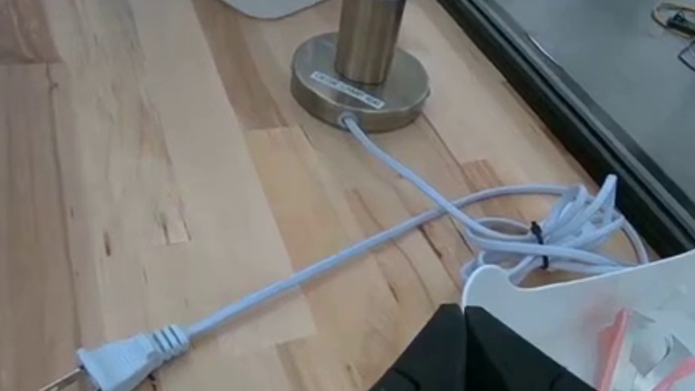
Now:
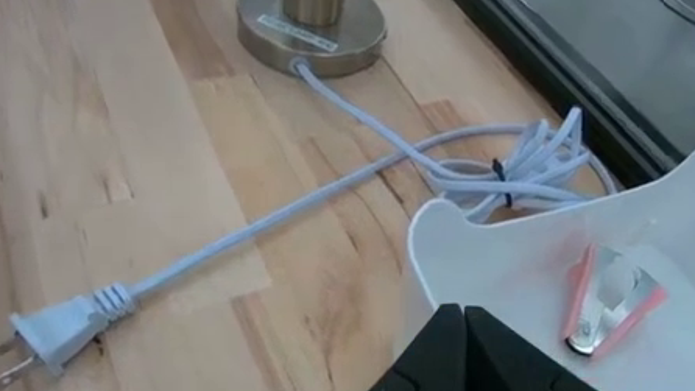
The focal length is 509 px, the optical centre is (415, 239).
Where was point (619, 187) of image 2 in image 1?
[650, 252]
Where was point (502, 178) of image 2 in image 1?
[540, 241]
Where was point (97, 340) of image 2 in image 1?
[151, 377]
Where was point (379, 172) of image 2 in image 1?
[420, 226]
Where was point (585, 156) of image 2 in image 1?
[618, 222]
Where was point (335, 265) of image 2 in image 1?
[377, 316]
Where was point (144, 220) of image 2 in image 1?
[199, 262]
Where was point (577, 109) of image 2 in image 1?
[612, 176]
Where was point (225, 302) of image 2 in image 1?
[272, 348]
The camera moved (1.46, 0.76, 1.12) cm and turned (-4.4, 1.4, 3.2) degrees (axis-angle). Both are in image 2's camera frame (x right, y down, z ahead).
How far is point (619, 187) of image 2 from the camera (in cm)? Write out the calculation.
Match in image 1: (650, 252)
Lens distortion: small
Corrected for the turn = (650, 252) rotated by (4.4, -1.4, -3.2) degrees = (635, 200)
Shift in x = 635 - 619 = 16 px
Pixels from centre = 635 - 415 = 220 px
Depth = (focal length * move right - pixels from centre * move ahead) / shift = (509 * 1.46 - 220 * 1.12) / 16 = (743.14 - 246.4) / 16 = 496.74 / 16 = 31.0 cm
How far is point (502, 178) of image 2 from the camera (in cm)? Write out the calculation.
Match in image 1: (540, 241)
Lens distortion: small
Corrected for the turn = (540, 241) rotated by (4.4, -1.4, -3.2) degrees = (526, 195)
Shift in x = 526 - 502 = 24 px
Pixels from centre = 526 - 415 = 111 px
Depth = (focal length * move right - pixels from centre * move ahead) / shift = (509 * 1.46 - 111 * 1.12) / 24 = (743.14 - 124.32) / 24 = 618.82 / 24 = 25.8 cm
